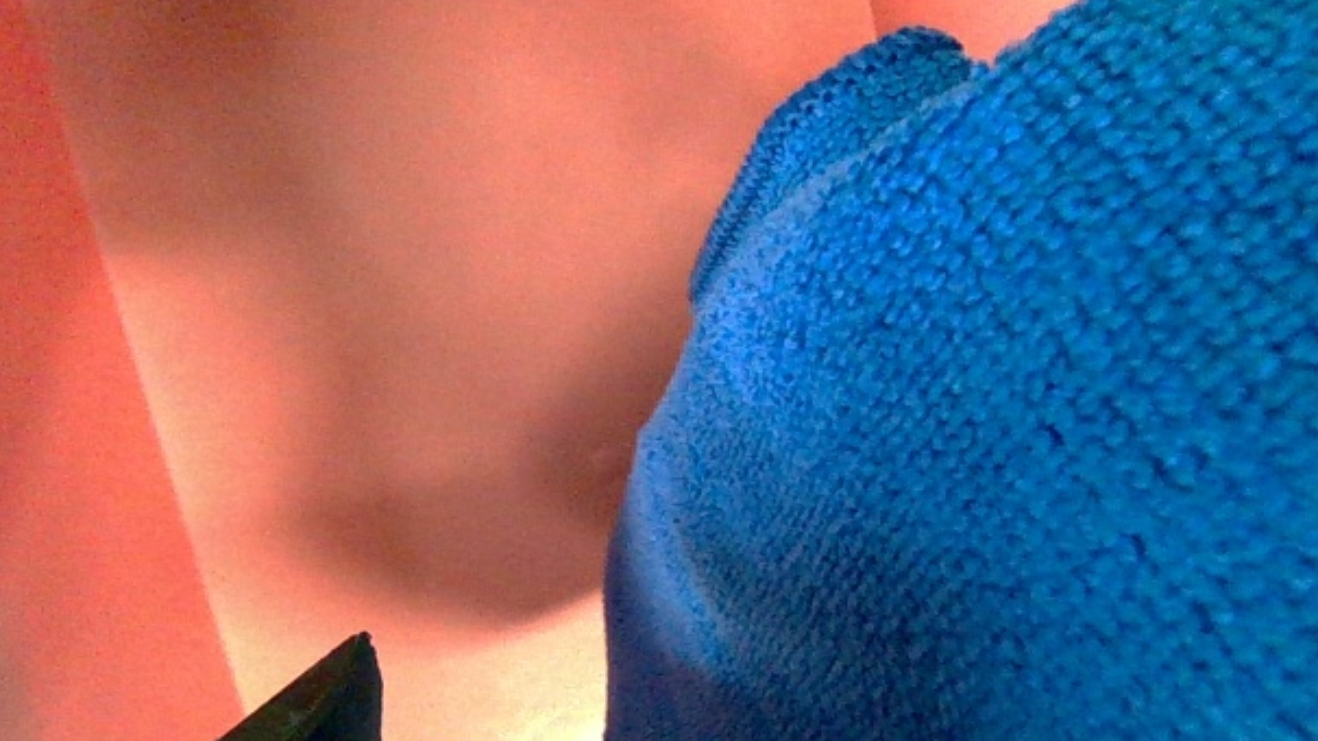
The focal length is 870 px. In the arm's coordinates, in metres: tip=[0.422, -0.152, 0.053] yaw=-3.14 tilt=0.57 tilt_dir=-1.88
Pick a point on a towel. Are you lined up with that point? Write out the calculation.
Towel: at (1003, 469)
Where the gripper would land: (721, 654)
Gap right in the picture ≈ 0.009 m
Gap up in the picture ≈ 0.021 m
Picture right, in the arm's axes = (cos(yaw), sin(yaw)) = (cos(-3.14), sin(-3.14)) = (-1.000, -0.002)
Picture up, in the arm's axes = (-sin(yaw), cos(yaw)) = (0.002, -1.000)
Move = gap right · picture right + gap up · picture up = 0.009 · (-1.000, -0.002) + 0.021 · (0.002, -1.000) = (-0.009, -0.021) m
Goal = tip + move = (0.422, -0.152) + (-0.009, -0.021) = (0.413, -0.173) m
Length of the move = √((-0.009)² + (-0.021)²) = 0.023 m
Lined up (within 0.02 m)? 0.023 ≥ 0.02, so no
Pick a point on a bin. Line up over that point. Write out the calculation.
Bin: at (391, 251)
Where the gripper would land: (721, 654)
Gap right in the picture ≈ -0.052 m
Gap up in the picture ≈ 0.077 m
Picture right, in the arm's axes = (cos(yaw), sin(yaw)) = (cos(-3.14), sin(-3.14)) = (-1.000, -0.002)
Picture up, in the arm's axes = (-sin(yaw), cos(yaw)) = (0.002, -1.000)
Move = gap right · picture right + gap up · picture up = -0.052 · (-1.000, -0.002) + 0.077 · (0.002, -1.000) = (0.052, -0.077) m
Goal = tip + move = (0.422, -0.152) + (0.052, -0.077) = (0.474, -0.229) m
Length of the move = √(0.052² + (-0.077)²) = 0.093 m
Already lined up (within 0.02 m)? 0.093 ≥ 0.02, so no
